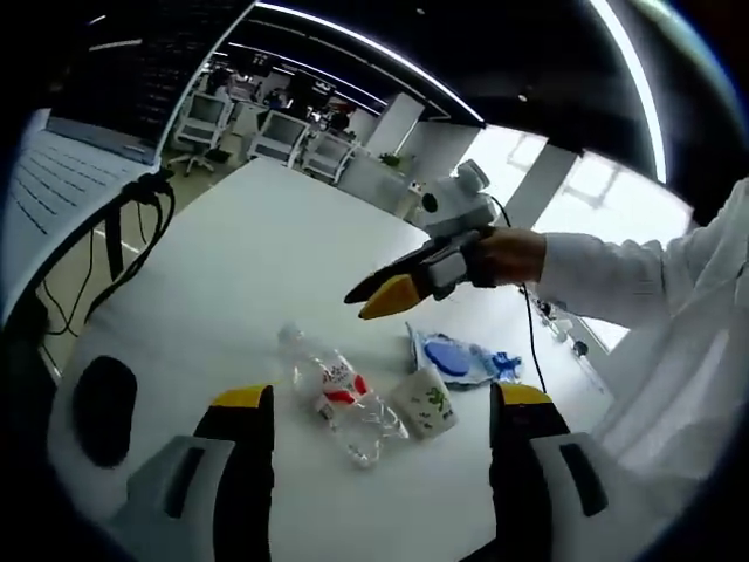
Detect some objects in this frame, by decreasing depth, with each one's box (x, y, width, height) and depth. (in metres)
1. green plant: [379, 153, 22, 16]; 3.583 m
2. white office chair: [302, 133, 54, 52]; 2.744 m
3. white office chair: [247, 111, 63, 56]; 2.018 m
4. white office chair: [167, 92, 65, 84]; 1.617 m
5. blue plastic package: [406, 323, 116, 65]; 0.421 m
6. white paper cup: [391, 366, 67, 72]; 0.263 m
7. clear plastic bottle: [279, 323, 129, 144]; 0.214 m

